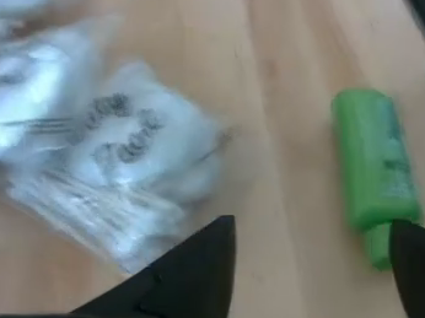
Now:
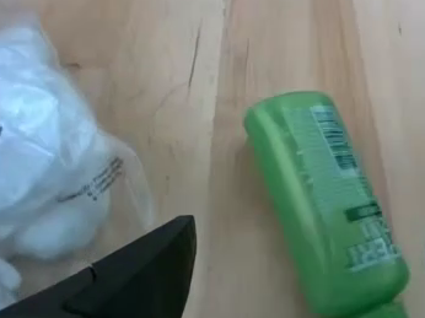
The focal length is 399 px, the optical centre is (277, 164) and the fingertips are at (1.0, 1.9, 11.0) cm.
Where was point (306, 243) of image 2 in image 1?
[357, 183]
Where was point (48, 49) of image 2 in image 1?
[154, 73]
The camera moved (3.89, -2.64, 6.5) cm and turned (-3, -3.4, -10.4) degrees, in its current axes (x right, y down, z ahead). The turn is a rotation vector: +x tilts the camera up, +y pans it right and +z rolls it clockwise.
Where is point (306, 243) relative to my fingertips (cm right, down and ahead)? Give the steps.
Match in image 1: (357, 183)
Lens distortion: small
Without the rotation = (357, 183) rotated by (3, 3.4, 10.4) degrees = (379, 179)
Shift in x = 379 - 306 = 73 px
Pixels from centre = 379 - 277 = 102 px
Depth = (focal length · move right - pixels from centre · move ahead) / shift = (399 · 3.89 - 102 · 6.5) / 73 = (1552.11 - 663) / 73 = 889.11 / 73 = 12.2 cm
Right of the camera = (x - centre x) · depth / focal length = (306 - 277) · 12.2 / 399 = 0.9 cm
Down from the camera = (y - centre y) · depth / focal length = (243 - 164) · 12.2 / 399 = 2.4 cm
Offset = (right, down, depth) - fingertips = (0.9, 2.4, 12.2) - (1.0, 1.9, 11.0) = (-0.1, 0.5, 1.2) cm
Between the fingers? maybe
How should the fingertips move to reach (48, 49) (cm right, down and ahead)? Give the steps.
Match in image 1: (154, 73)
Lens distortion: small
Without the rotation = (154, 73) rotated by (3, 3.4, 10.4) degrees = (198, 34)
Shift in x = 198 - 48 = 150 px
Pixels from centre = 198 - 277 = -79 px
Depth = (focal length · move right - pixels from centre · move ahead) / shift = (399 · 3.89 - (-79) · 6.5) / 150 = (1552.11 - (-513.5)) / 150 = 2065.61 / 150 = 13.8 cm
Right of the camera = (x - centre x) · depth / focal length = (48 - 277) · 13.8 / 399 = -7.9 cm
Down from the camera = (y - centre y) · depth / focal length = (49 - 164) · 13.8 / 399 = -4.0 cm
Offset = (right, down, depth) - fingertips = (-7.9, -4.0, 13.8) - (1.0, 1.9, 11.0) = (-8.9, -5.9, 2.8) cm
Between the fingers? no
